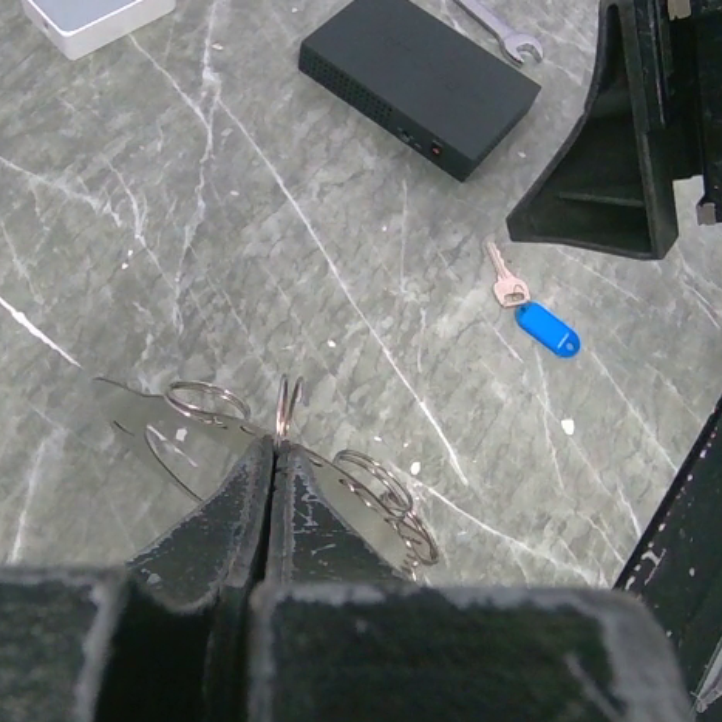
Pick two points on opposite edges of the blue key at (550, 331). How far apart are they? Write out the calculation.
True size ≈ 4.8 cm
Edges: (519, 308), (578, 351)
Apparent size = √((578 − 519)² + (351 − 308)²) = 73 px
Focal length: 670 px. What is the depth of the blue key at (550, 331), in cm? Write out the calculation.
Depth = focal length × true size ÷ apparent size = 670 × 4.8 ÷ 73 = 44.1 cm
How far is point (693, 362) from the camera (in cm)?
45.6
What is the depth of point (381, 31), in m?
0.508
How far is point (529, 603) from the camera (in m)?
0.033
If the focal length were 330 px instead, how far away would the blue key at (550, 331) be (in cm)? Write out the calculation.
Depth = focal length × true size ÷ apparent size = 330 × 4.8 ÷ 73 = 21.7 cm
